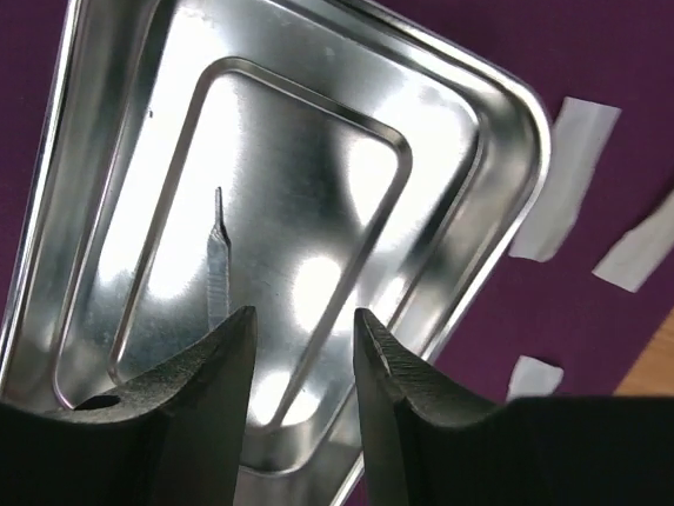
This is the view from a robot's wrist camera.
TCP to the tray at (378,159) along tool axis (mm) ... 76
the tray L-R distance from jaws (mm; count right as positive) ... 29
